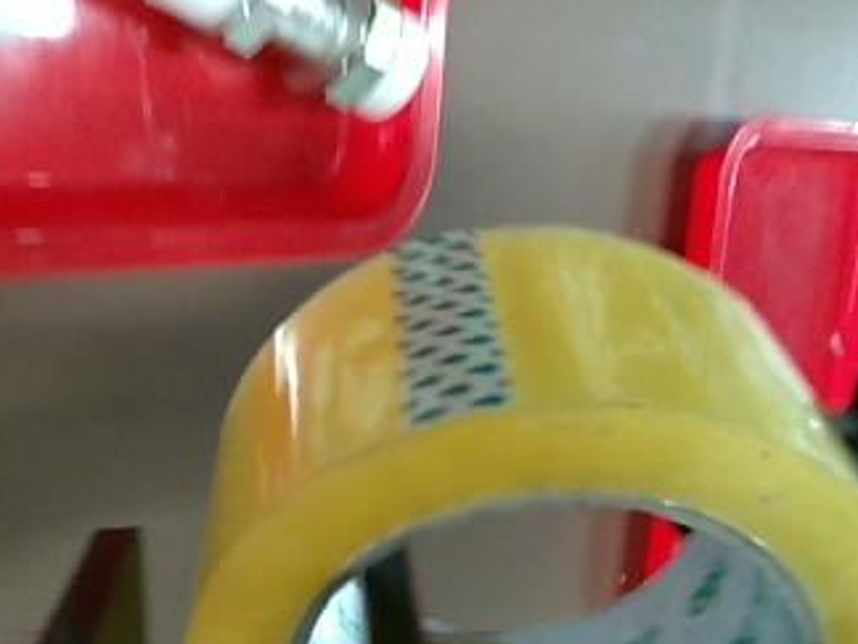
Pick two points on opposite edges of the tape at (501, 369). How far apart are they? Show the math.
Actual size ≈ 8.2 cm
Edge pixels: (206, 561), (838, 440)
Apparent size = √((838 - 206)² + (561 - 440)²) = 643 px
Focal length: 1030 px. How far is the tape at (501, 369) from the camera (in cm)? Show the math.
Depth = focal length · actual size / apparent size = 1030 · 8.2 / 643 = 13.1 cm
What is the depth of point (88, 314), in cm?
35.5
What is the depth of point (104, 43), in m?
0.343
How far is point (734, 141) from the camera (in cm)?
57.8
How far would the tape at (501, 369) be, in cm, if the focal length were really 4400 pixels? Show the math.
Depth = focal length · actual size / apparent size = 4400 · 8.2 / 643 = 56.1 cm
